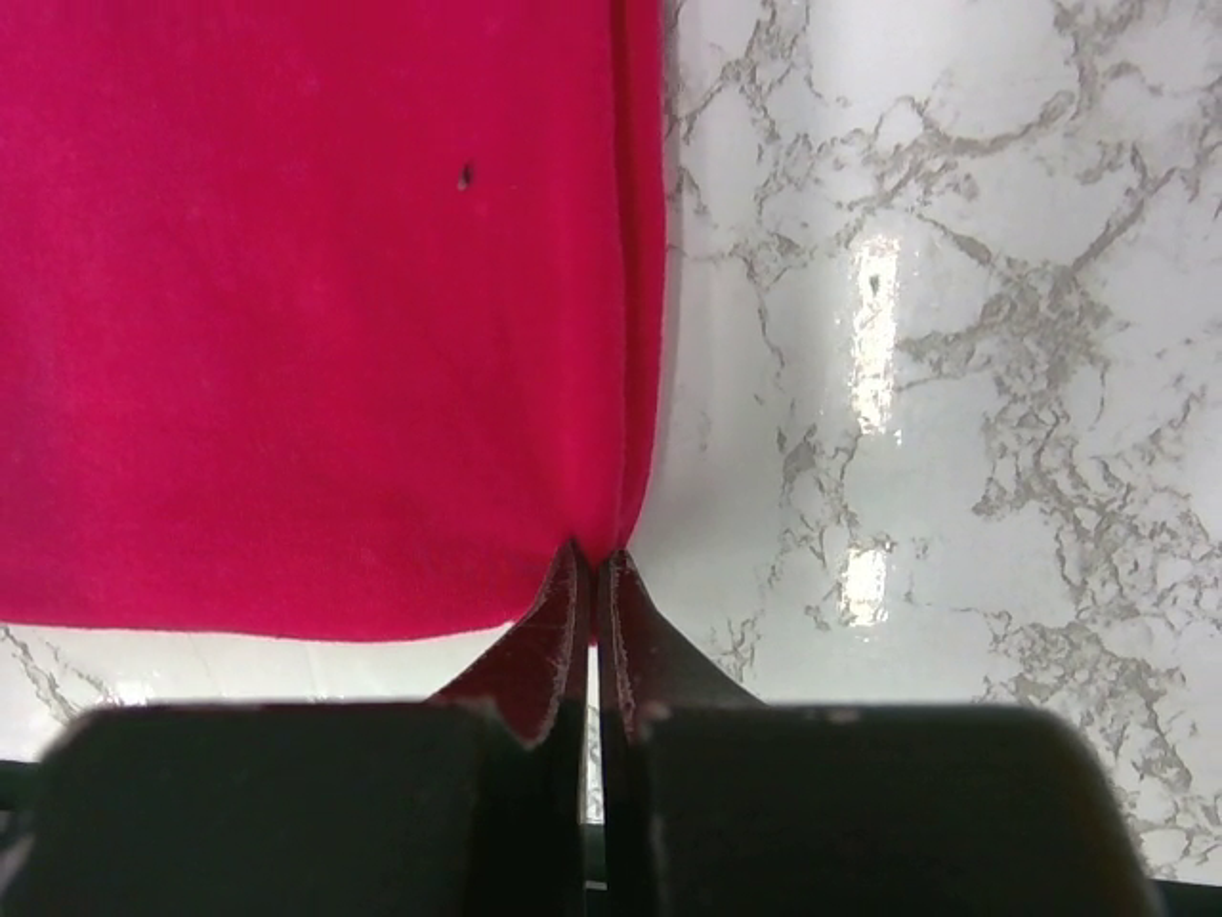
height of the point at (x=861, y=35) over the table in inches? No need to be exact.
roughly 0 inches
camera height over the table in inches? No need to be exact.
roughly 5 inches
